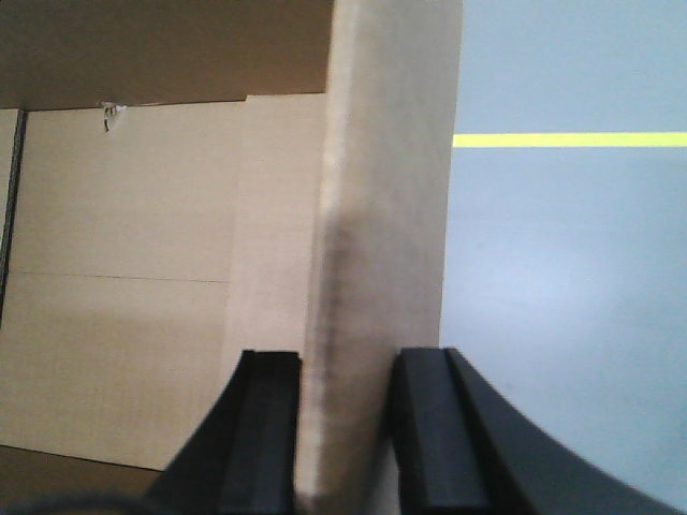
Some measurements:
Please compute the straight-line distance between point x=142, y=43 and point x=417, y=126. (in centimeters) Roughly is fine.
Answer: Straight line: 23 centimeters.
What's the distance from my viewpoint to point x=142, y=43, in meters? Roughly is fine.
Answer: 0.30 meters from the camera.
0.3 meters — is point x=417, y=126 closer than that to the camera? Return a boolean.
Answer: True
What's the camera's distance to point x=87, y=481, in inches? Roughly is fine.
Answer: Its depth is about 13 inches.
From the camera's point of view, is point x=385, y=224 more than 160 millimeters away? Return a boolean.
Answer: False
